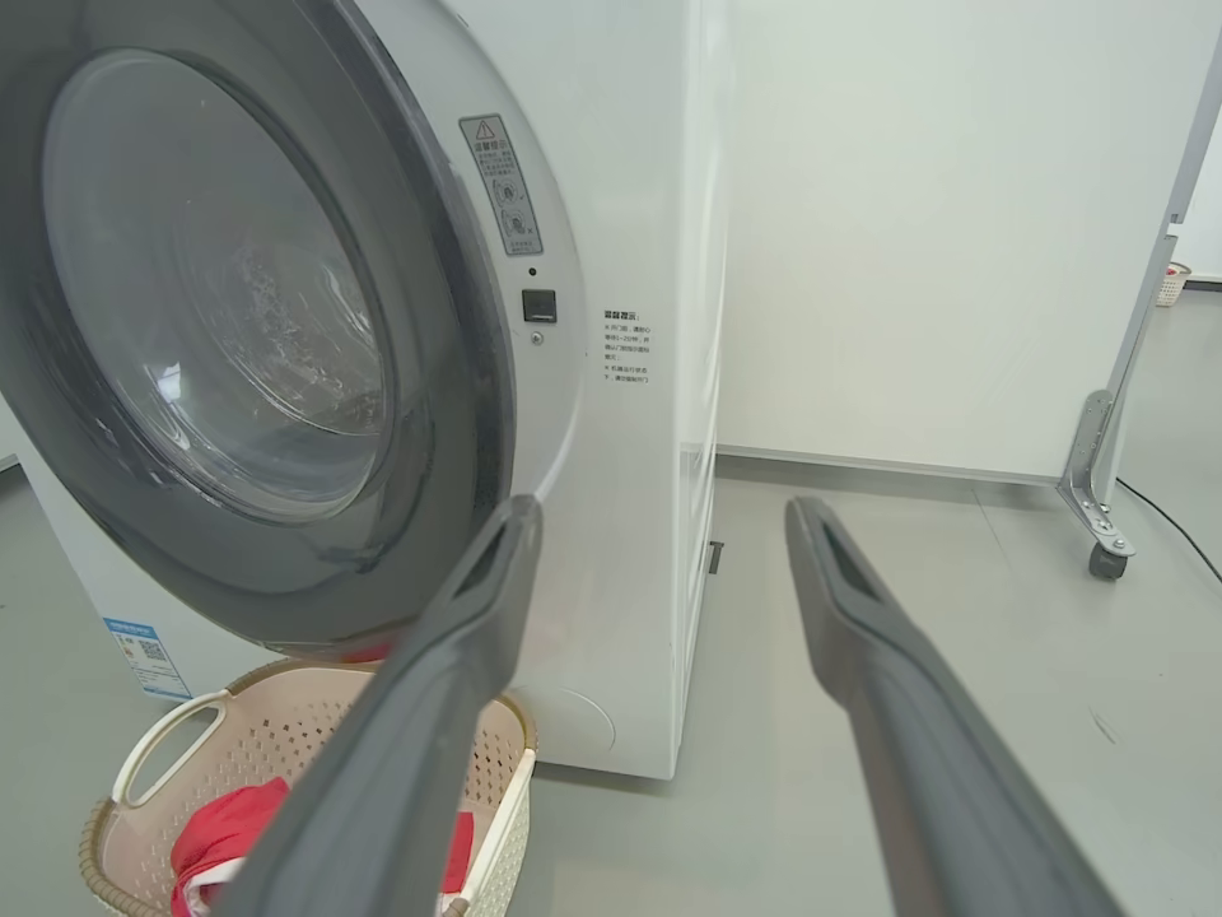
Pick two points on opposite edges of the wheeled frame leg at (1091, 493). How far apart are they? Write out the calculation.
Physical span ≈ 23.7 cm
Edge pixels: (1081, 414), (1103, 578)
Span in pixels = √((1103 − 1081)² + (578 − 414)²) = 165 px
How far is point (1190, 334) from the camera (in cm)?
189.3
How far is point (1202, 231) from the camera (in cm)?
236.6
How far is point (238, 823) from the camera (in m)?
0.420
